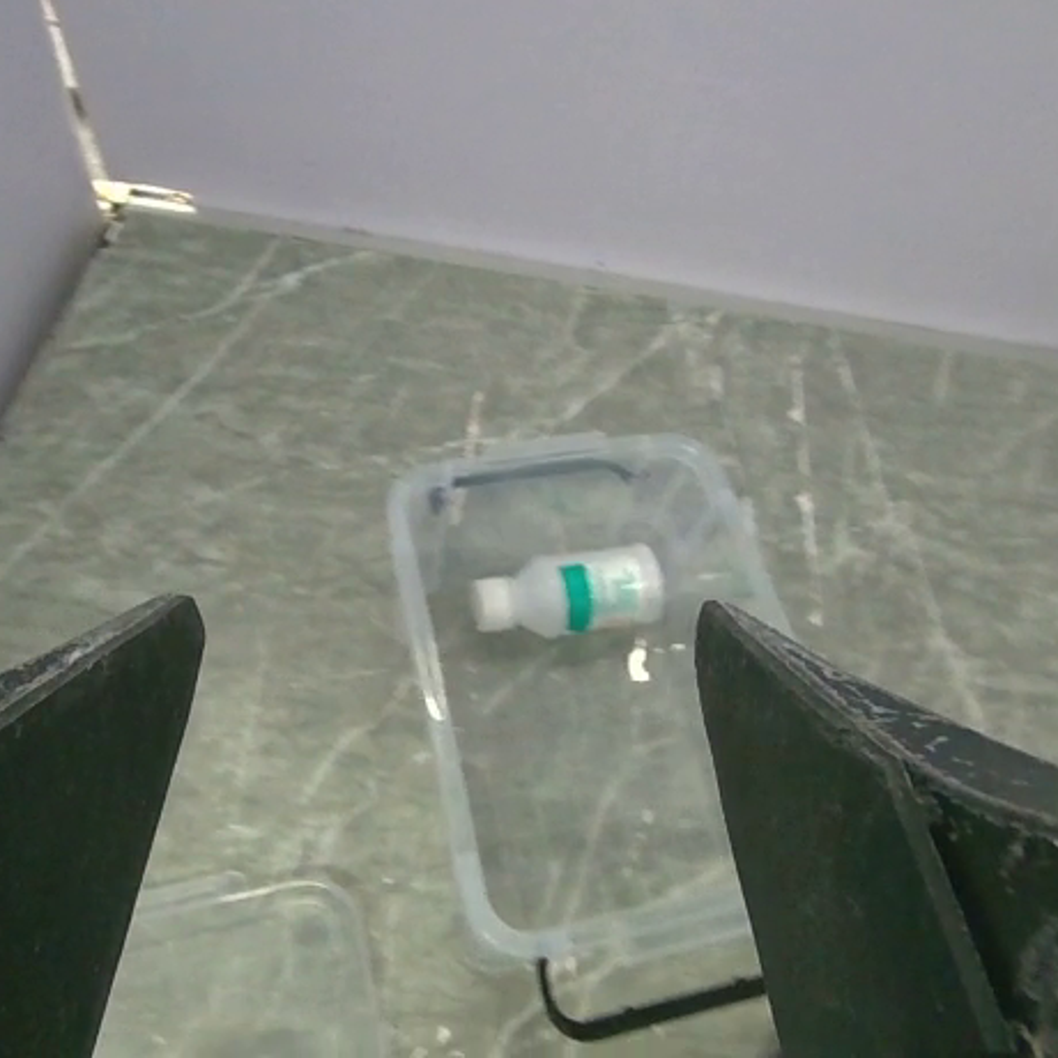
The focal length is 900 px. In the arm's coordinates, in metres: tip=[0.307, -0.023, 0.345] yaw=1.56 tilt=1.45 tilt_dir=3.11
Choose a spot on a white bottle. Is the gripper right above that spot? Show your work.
White bottle: at (608, 587)
Going straight down, the gripper lands at: (404, 935)
Error right in the image ≈ 0.098 m
Error up in the image ≈ 0.167 m
Image right, in the arm's axes = (cos(yaw), sin(yaw)) = (cos(1.56), sin(1.56)) = (0.011, 1.000)
Image up, in the arm's axes = (-sin(yaw), cos(yaw)) = (-1.000, 0.011)
Move = error right * image right + error up * image up = 0.098 * (0.011, 1.000) + 0.167 * (-1.000, 0.011) = (-0.166, 0.100) m
Goal = tip + move = (0.307, -0.023) + (-0.166, 0.100) = (0.141, 0.077) m
Length of the move = sqrt((-0.166)^2 + 0.100^2) = 0.194 m
Lined up (within 0.02 m)? 0.194 >= 0.02, so no
